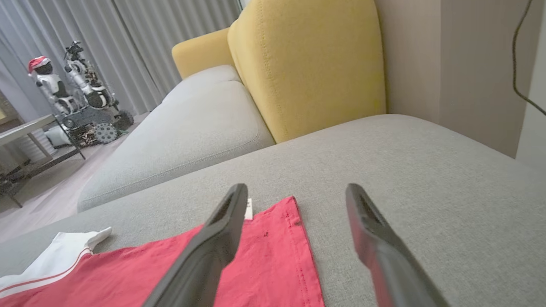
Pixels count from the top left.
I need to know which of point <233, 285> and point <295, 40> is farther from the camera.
point <295, 40>
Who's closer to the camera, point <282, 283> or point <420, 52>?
point <282, 283>
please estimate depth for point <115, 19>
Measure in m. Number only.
3.209
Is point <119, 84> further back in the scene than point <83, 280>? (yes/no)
Yes
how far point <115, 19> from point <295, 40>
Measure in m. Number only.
3.536
